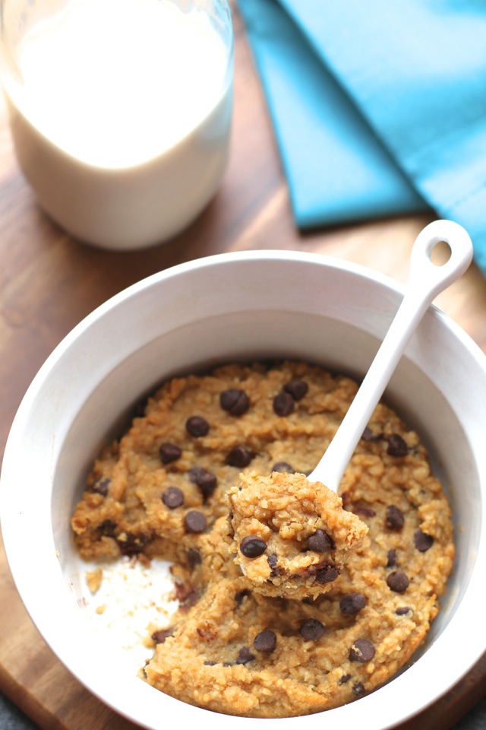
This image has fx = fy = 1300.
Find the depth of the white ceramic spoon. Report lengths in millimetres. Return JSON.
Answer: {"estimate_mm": 366}
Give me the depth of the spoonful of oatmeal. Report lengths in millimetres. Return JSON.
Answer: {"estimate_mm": 354}
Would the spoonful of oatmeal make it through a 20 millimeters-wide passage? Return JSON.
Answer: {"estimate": false}
